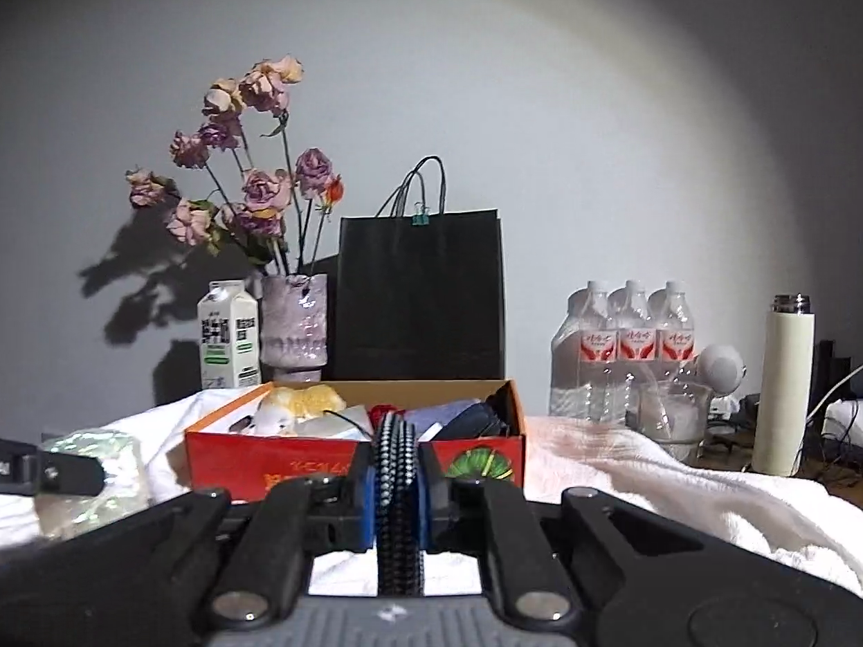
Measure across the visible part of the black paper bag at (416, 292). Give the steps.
Physical size ≈ 25.0 cm
Edge pixels: (337, 293), (503, 292)
Size in the image = √((503 - 337)² + (293 - 292)²) = 166 px
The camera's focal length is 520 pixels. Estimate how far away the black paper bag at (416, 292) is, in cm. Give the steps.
Distance = focal length · physical size / size in the image = 520 · 25.0 / 166 = 78.3 cm
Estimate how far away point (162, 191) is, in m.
0.777
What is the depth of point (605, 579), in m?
0.064
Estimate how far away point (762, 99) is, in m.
0.644
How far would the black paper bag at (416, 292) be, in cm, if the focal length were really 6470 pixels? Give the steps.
Distance = focal length · physical size / size in the image = 6470 · 25.0 / 166 = 974.4 cm
